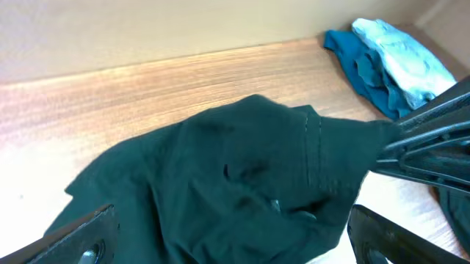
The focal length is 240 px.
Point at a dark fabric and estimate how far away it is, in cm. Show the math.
Location: (372, 83)
Endpoints: (351, 84), (381, 62)
Apparent size = √((381 − 351)² + (84 − 62)²) = 37 px
Physical size ≈ 8.6 cm
Depth = focal length × physical size / apparent size = 240 × 8.6 / 37 = 55.8 cm
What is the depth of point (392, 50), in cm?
58.5
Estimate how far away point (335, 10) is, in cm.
60.2
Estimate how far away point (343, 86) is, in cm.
56.5
